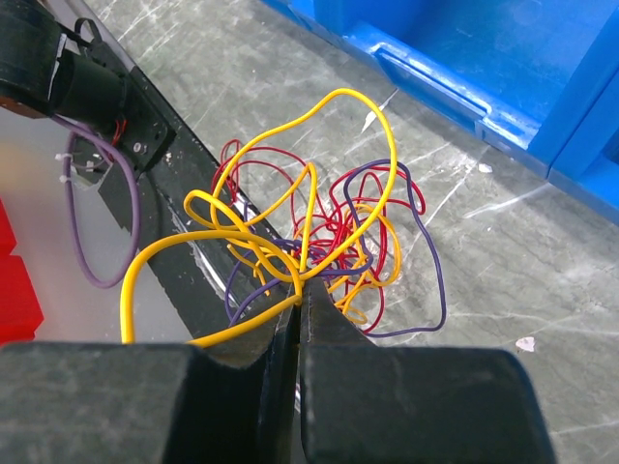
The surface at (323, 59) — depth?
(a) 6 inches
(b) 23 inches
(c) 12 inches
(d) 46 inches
c
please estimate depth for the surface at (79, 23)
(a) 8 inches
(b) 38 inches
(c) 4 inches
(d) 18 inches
d
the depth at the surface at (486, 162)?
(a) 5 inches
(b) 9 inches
b
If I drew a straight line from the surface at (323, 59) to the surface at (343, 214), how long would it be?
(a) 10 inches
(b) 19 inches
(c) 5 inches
c
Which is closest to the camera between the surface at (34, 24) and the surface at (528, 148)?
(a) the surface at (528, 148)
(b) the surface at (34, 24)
a
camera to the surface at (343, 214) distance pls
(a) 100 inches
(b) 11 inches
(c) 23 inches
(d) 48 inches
b
